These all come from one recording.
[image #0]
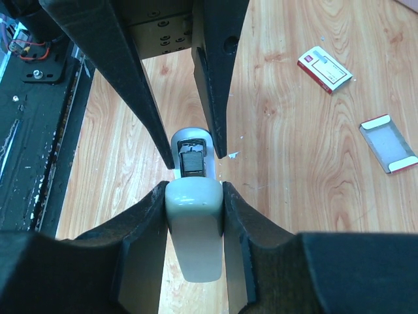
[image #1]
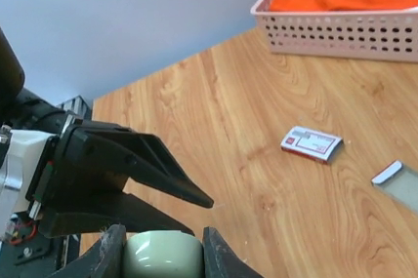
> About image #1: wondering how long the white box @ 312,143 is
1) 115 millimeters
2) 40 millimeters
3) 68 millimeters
3) 68 millimeters
